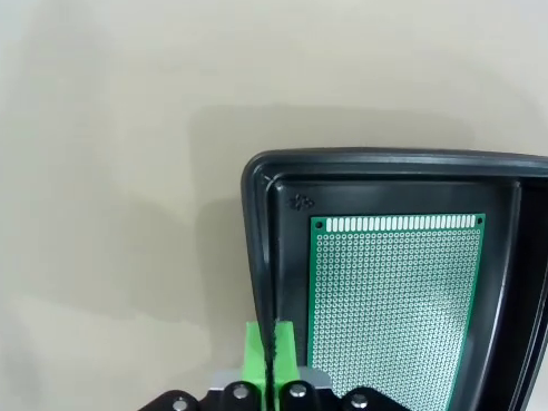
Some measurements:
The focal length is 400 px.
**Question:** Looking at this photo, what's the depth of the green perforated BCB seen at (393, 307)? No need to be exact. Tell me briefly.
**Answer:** 7 inches, roughly.

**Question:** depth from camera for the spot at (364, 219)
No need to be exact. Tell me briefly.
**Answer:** Maybe 6 inches.

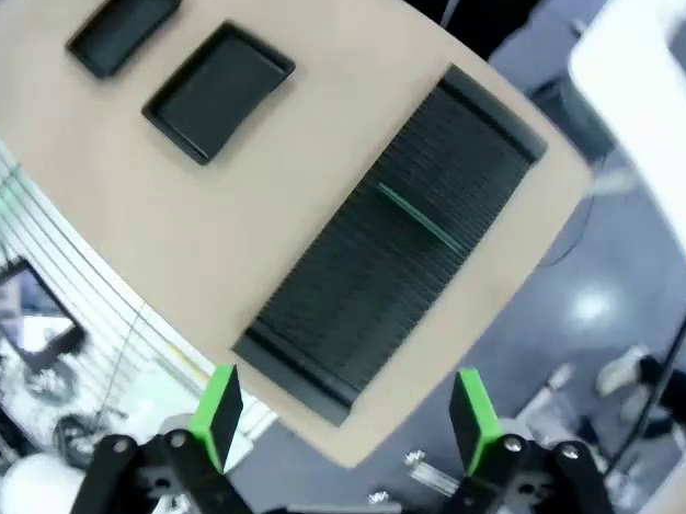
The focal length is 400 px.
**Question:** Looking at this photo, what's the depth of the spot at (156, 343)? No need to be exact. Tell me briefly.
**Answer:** 25 inches, roughly.

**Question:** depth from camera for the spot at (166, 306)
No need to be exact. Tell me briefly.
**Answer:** Maybe 20 inches.

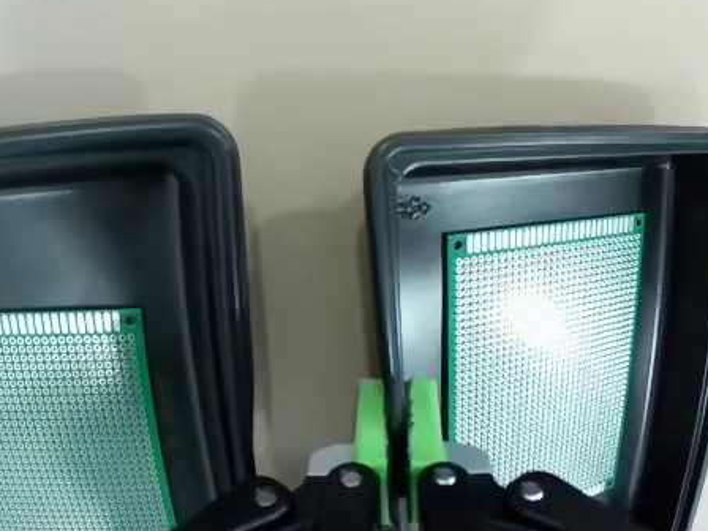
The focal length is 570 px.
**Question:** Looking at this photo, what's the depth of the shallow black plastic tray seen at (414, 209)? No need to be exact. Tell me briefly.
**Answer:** 6 inches, roughly.

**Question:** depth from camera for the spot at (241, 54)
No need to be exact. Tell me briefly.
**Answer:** Maybe 6 inches.

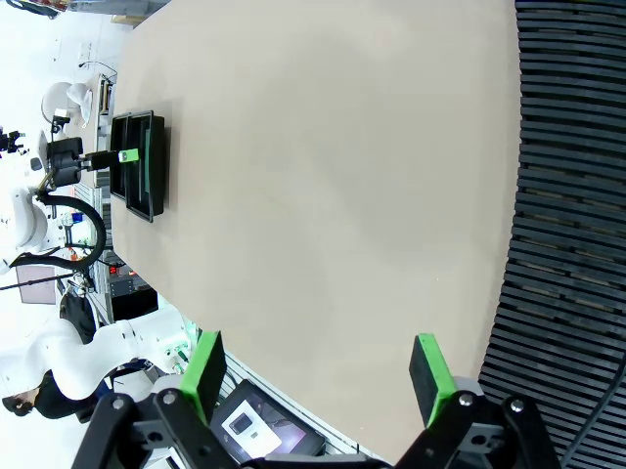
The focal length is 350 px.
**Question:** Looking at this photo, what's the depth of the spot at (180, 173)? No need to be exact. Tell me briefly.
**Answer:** 21 inches, roughly.

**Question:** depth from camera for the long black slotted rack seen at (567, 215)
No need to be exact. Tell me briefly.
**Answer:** Maybe 7 inches.

